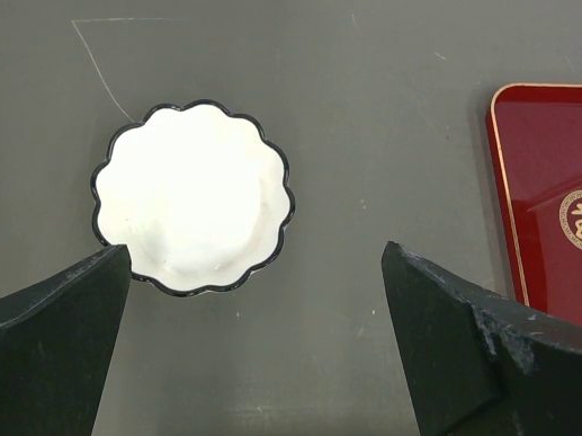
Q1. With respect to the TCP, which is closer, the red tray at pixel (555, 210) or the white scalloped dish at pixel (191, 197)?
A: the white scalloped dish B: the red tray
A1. A

